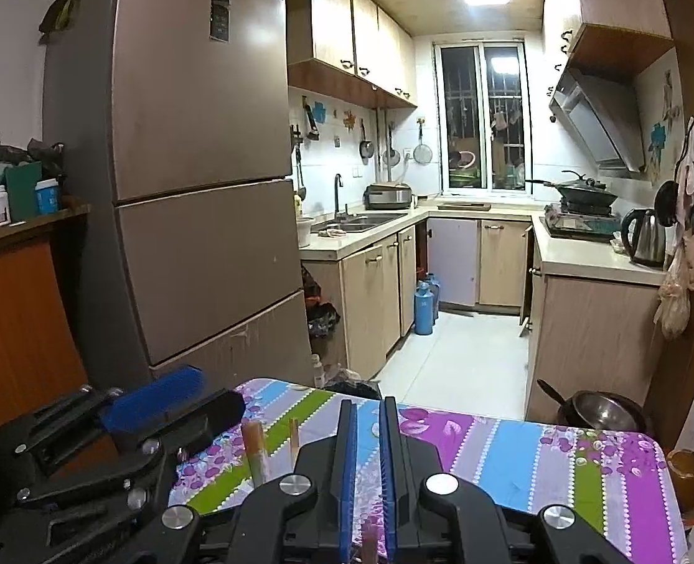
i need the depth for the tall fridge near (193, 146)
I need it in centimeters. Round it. That's 77 centimeters.
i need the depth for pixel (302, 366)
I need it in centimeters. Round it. That's 121 centimeters.
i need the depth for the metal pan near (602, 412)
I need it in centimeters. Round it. That's 113 centimeters.
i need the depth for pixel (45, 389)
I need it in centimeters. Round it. That's 69 centimeters.
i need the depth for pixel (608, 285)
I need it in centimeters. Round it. That's 110 centimeters.
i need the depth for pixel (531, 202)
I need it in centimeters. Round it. That's 276 centimeters.
